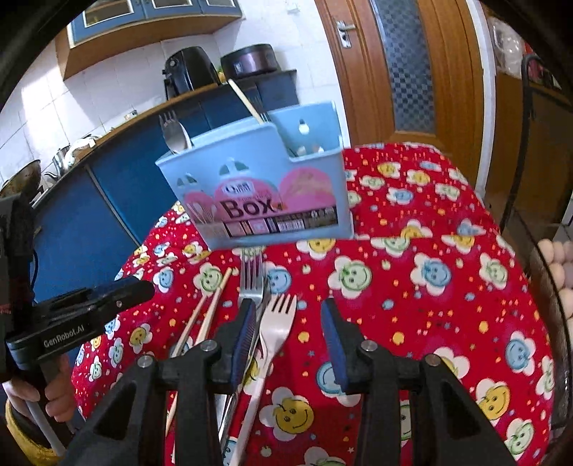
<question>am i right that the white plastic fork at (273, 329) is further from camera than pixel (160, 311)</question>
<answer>no</answer>
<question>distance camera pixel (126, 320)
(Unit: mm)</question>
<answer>223 millimetres</answer>
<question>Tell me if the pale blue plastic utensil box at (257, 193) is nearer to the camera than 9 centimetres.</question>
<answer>no</answer>
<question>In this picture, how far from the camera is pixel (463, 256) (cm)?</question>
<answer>15.8 centimetres</answer>
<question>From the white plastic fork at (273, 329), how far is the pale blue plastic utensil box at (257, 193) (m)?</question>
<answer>0.121 metres</answer>
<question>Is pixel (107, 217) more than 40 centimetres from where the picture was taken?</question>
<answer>yes</answer>
